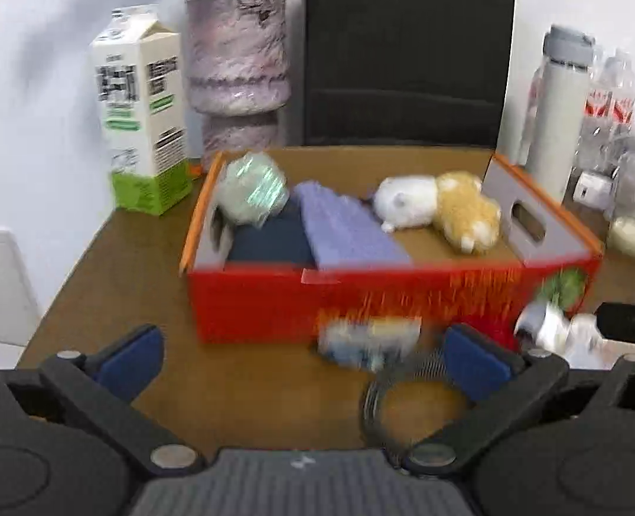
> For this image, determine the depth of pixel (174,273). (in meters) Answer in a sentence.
The range from the camera to pixel (174,273) is 0.389 meters.
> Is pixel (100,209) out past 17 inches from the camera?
yes
